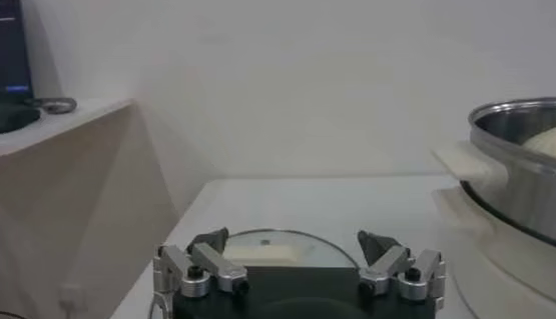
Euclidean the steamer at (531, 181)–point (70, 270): 46 inches
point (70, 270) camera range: 39 inches
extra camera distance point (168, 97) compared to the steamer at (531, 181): 20 inches
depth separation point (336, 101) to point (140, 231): 8 inches
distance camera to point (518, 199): 11 inches
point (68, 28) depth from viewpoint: 29 inches
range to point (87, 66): 30 inches
